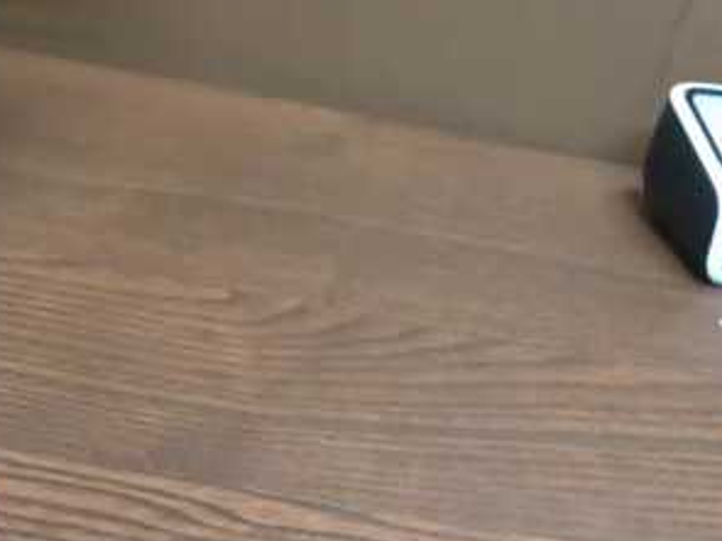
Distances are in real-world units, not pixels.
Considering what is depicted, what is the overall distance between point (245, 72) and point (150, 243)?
239 millimetres

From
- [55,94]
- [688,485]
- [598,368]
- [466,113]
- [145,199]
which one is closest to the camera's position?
[688,485]

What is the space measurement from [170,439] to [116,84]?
1.149 ft

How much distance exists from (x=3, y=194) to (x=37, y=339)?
127 millimetres

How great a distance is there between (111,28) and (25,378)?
367 mm

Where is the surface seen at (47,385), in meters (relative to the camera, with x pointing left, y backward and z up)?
(0.127, -0.332, -0.046)

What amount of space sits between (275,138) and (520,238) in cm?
18.5

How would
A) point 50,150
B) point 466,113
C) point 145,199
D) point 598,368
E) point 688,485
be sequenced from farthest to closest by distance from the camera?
point 466,113 > point 50,150 > point 145,199 > point 598,368 > point 688,485

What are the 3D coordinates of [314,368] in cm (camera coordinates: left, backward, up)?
(2.1, -36.5, -4.4)

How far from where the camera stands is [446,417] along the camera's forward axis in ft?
1.155

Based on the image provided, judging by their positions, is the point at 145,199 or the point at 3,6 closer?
the point at 145,199

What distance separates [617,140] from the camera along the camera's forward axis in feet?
1.995

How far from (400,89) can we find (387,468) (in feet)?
1.187

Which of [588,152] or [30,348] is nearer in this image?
[30,348]

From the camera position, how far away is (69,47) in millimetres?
628

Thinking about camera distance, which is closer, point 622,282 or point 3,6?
point 622,282

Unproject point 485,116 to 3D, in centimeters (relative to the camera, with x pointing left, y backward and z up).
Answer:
(-9.8, -61.2, 12.1)

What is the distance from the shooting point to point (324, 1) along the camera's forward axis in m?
0.580

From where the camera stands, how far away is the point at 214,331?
0.377 metres

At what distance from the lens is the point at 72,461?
11.97 inches

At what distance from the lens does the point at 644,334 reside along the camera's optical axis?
0.425 meters

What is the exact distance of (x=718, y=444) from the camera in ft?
1.189

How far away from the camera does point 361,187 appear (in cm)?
51.1
